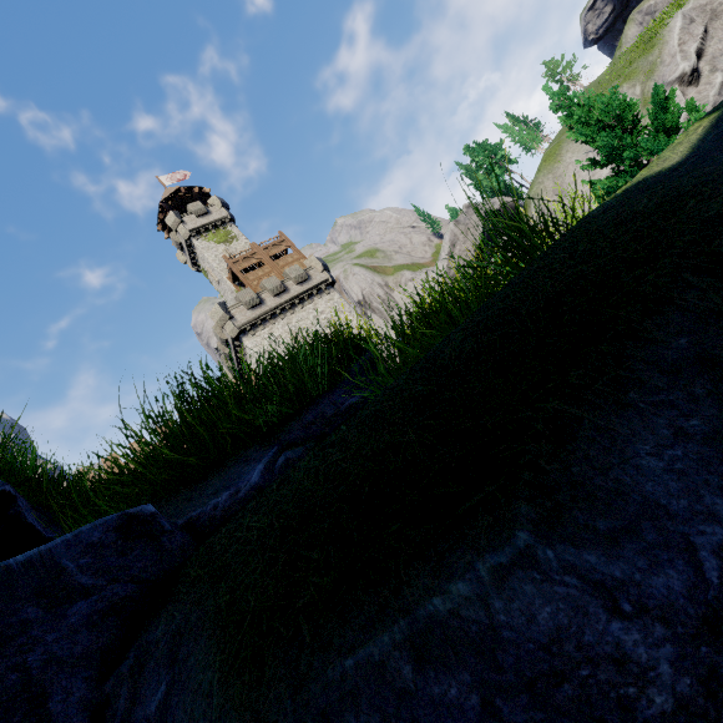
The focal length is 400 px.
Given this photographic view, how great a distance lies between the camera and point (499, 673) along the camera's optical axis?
789 millimetres

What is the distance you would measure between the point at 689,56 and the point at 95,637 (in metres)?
47.6

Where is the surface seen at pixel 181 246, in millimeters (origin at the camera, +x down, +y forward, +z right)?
(-13077, 43894, -20365)

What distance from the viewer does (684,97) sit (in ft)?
103

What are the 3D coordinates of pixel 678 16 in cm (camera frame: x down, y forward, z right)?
(-2902, 3317, 2652)

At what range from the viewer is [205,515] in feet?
8.83

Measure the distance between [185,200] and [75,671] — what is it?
5534 centimetres

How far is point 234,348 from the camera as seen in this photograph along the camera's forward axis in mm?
34770

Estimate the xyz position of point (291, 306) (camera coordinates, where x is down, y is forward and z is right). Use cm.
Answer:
(-505, 3526, -639)

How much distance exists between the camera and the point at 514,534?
0.90 meters

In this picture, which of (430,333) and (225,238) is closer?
(430,333)

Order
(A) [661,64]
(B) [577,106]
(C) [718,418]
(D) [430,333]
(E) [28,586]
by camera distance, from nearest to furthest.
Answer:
(C) [718,418], (E) [28,586], (D) [430,333], (B) [577,106], (A) [661,64]

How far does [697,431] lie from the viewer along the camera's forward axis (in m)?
0.93

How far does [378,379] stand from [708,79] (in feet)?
147

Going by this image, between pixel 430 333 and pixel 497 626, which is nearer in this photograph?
pixel 497 626

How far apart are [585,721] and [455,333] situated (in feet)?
5.77

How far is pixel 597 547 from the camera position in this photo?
33.1 inches

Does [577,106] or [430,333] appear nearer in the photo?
[430,333]

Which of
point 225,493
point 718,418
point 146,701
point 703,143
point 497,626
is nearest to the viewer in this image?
point 497,626

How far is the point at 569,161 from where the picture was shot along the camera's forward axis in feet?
127

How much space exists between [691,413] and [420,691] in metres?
0.87

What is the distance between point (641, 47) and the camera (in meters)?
37.5

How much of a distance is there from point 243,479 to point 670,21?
50.3 m
